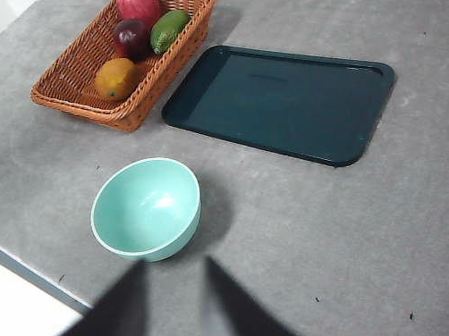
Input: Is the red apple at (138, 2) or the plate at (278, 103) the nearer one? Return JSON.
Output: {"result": "plate"}
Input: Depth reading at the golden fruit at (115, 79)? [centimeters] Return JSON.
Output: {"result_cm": 56.0}
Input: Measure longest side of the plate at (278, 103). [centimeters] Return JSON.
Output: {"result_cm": 26.8}
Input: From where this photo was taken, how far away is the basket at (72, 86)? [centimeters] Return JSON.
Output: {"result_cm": 63.5}
